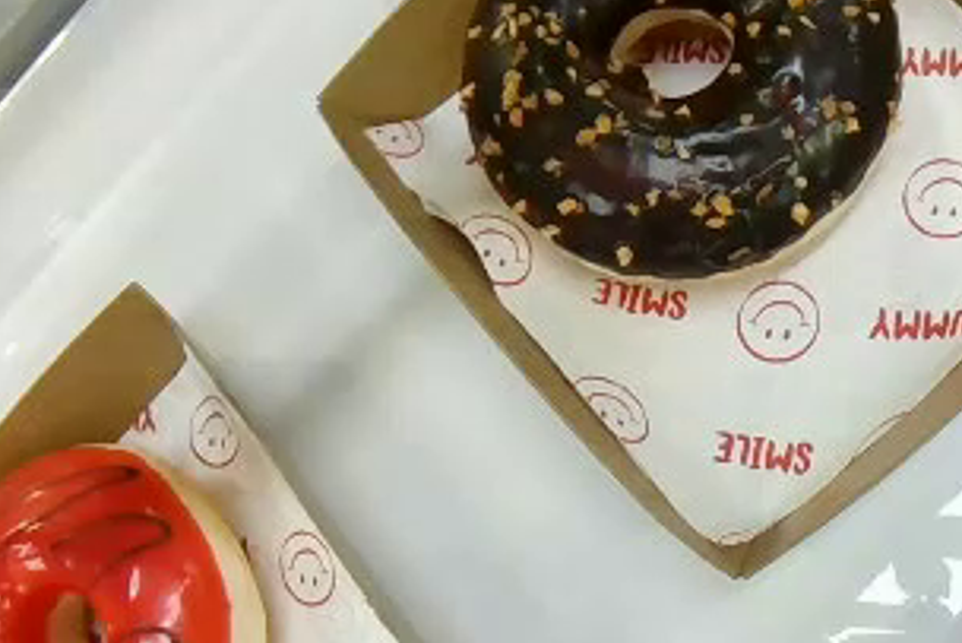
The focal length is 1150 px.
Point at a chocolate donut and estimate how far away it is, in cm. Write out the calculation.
Pixel: (694, 185)
Endpoints: (466, 69), (897, 69)
Size in the image = 897 − 466 = 431 px
Physical size ≈ 8.7 cm
Distance = focal length × physical size ÷ size in the image = 1150 × 8.7 ÷ 431 = 23.2 cm
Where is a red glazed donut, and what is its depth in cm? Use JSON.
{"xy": [102, 612], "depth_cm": 23.6}
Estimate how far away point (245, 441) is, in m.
0.27
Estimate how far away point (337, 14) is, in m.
0.28
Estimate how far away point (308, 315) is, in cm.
27.0
